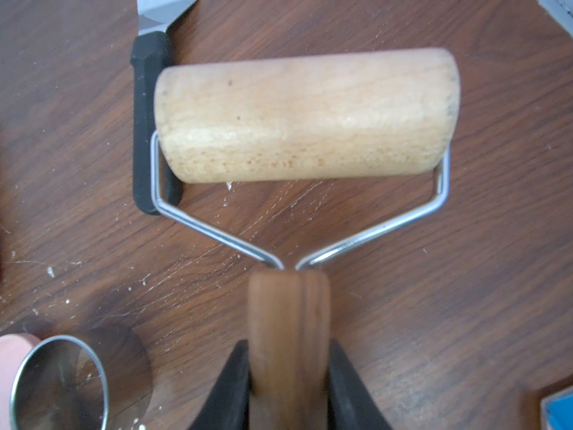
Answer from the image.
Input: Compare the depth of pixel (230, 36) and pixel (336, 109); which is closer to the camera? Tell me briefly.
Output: Pixel (336, 109), I think.
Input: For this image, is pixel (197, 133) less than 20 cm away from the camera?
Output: yes
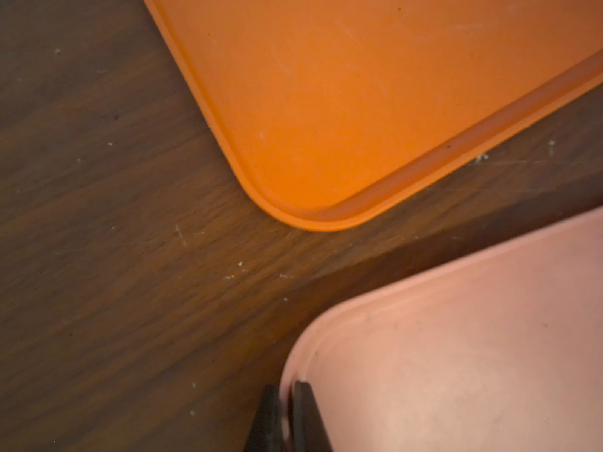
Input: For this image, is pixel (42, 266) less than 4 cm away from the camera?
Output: no
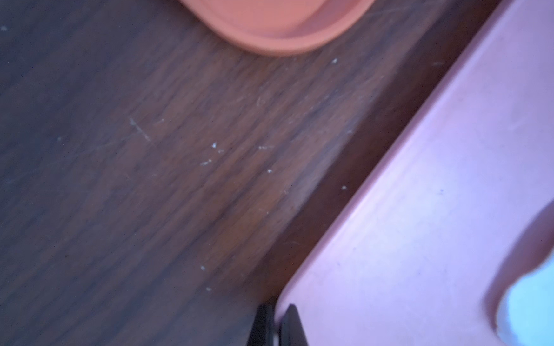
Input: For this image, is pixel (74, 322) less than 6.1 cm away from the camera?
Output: no
